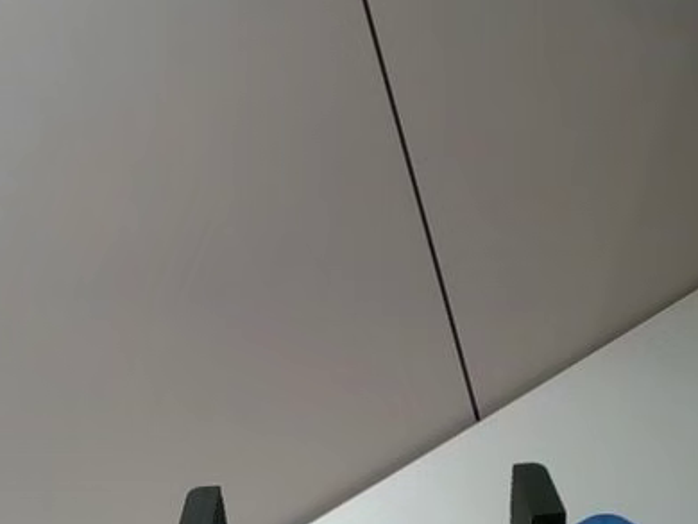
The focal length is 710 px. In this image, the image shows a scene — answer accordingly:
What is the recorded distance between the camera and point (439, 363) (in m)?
0.588

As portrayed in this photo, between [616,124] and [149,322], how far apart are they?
441 millimetres

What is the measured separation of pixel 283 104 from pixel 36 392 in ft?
0.820

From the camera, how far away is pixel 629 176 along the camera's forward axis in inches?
25.69

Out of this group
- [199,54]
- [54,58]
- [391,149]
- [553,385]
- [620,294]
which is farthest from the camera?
[620,294]

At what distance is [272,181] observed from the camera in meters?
0.498

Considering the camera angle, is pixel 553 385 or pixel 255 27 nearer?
pixel 255 27

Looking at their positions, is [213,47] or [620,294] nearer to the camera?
[213,47]

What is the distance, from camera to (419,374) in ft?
1.904

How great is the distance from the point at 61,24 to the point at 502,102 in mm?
336

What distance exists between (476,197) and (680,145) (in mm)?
241

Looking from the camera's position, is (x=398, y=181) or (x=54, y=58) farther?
(x=398, y=181)

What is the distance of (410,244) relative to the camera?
55.8 cm

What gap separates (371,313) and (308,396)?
0.079 m

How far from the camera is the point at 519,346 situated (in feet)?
2.055

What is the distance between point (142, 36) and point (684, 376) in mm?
493

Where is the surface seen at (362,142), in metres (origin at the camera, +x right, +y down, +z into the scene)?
(0.010, -0.089, 0.526)

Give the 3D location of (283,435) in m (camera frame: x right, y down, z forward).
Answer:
(-0.049, 0.130, 0.528)

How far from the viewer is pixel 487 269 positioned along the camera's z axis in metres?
0.597

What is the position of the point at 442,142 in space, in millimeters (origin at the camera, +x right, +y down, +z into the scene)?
(74, -95, 558)

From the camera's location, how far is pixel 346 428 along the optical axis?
0.554 metres

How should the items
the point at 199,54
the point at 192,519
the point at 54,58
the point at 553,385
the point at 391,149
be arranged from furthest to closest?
the point at 553,385 > the point at 391,149 > the point at 199,54 > the point at 54,58 > the point at 192,519

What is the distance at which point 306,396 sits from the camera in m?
0.533
